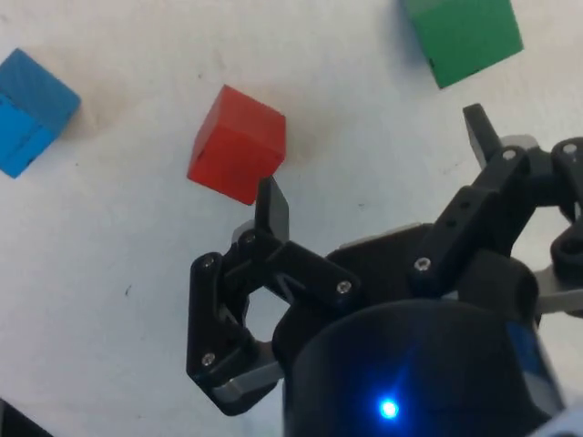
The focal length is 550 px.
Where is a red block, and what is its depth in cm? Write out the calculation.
Position in the image: (240, 144)
Edges: (218, 192), (262, 104)
Size in pixels = √((262 - 218)² + (192 - 104)²) = 98 px
True size ≈ 6.7 cm
Depth = focal length × true size / size in pixels = 550 × 6.7 / 98 = 37.6 cm
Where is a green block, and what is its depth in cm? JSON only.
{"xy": [463, 35], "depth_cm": 30.1}
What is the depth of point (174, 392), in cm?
61.4
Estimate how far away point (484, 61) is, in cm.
31.0
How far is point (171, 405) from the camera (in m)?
0.632
